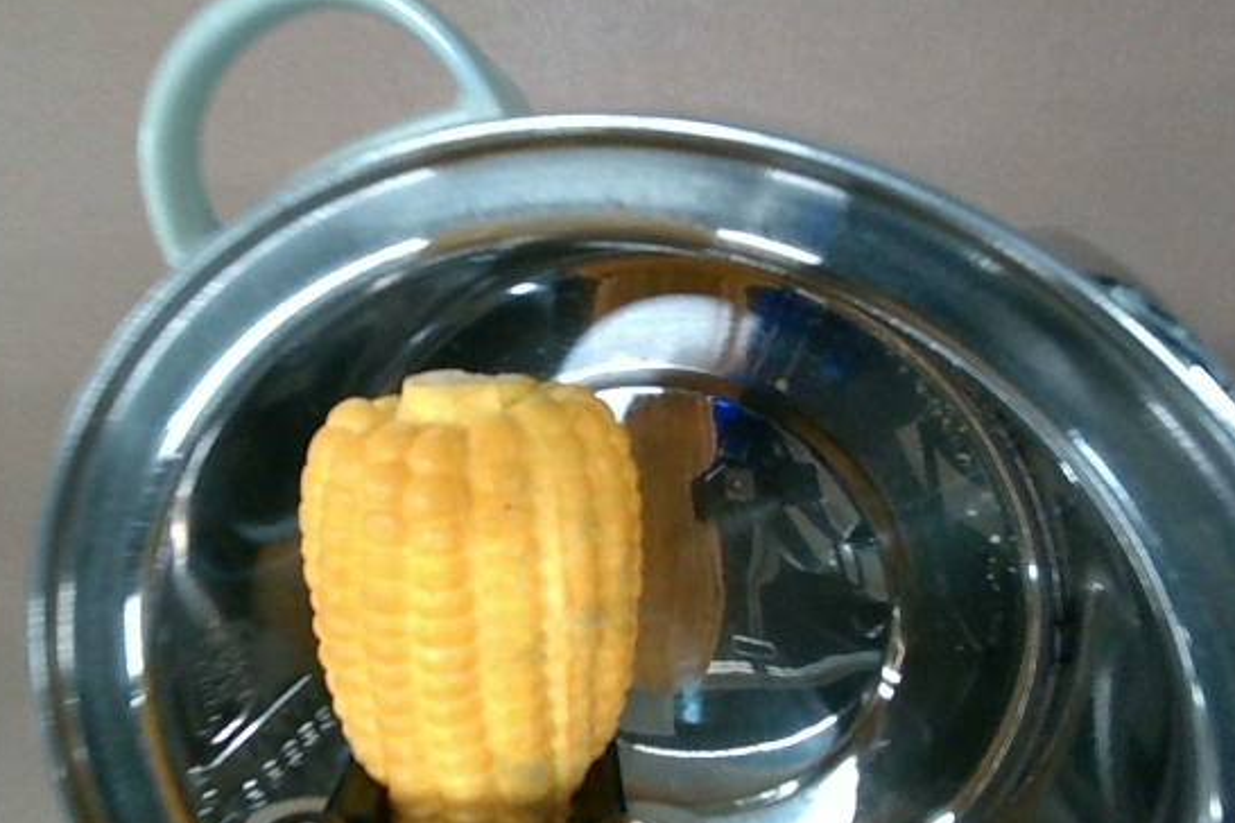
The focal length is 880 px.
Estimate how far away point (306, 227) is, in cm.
14.8
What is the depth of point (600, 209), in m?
0.134
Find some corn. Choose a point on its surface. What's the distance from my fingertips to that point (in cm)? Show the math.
Where the fingertips would meet: at (495, 769), depth ≈ 16.4 cm
Corn: at (469, 586), depth ≈ 11.2 cm
Ahead = object depth - fingertip depth = 11.2 - 16.4 = -5.2 cm
Right of the fingertips ≈ 0.0 cm
Down from the fingertips ≈ -4.2 cm
Straight-line distance = √(ahead² + right² + down²) = √((-5.2)² + 0.0² + (-4.2)²) = 6.7 cm
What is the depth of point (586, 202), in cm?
13.5
